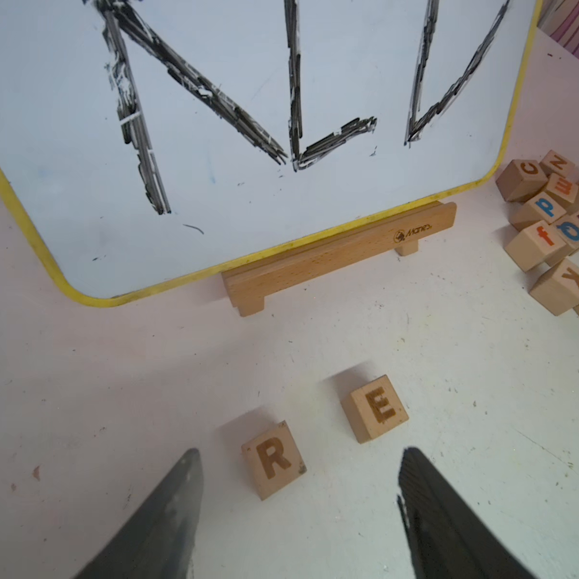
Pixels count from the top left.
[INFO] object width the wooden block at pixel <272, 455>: 2.9 cm
